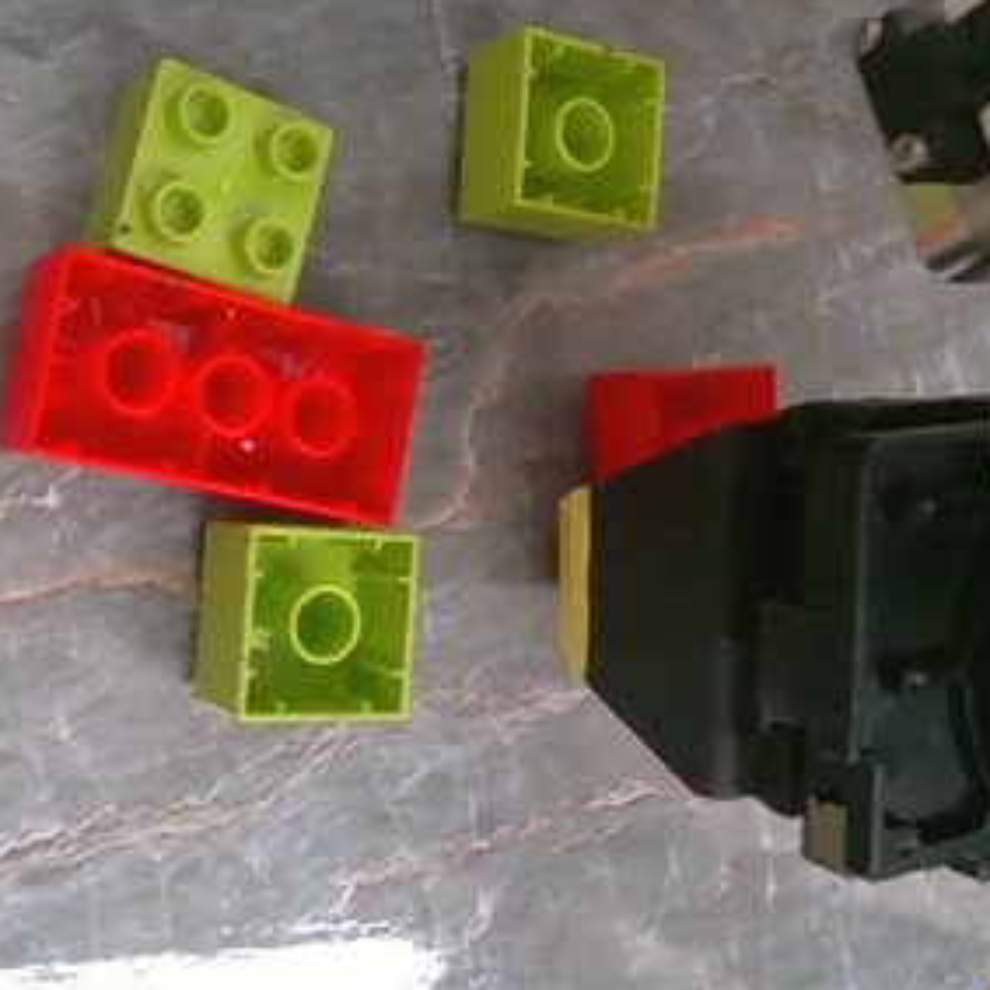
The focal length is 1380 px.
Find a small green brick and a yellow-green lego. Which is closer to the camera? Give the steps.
Small green brick: pixel (561, 110), depth ≈ 24.6 cm
Yellow-green lego: pixel (211, 180), depth ≈ 21.8 cm
Compare the depths: 21.8 < 24.6
Answer: yellow-green lego
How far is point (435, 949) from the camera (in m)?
0.268
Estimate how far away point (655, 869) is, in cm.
29.3
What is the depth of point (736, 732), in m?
0.209
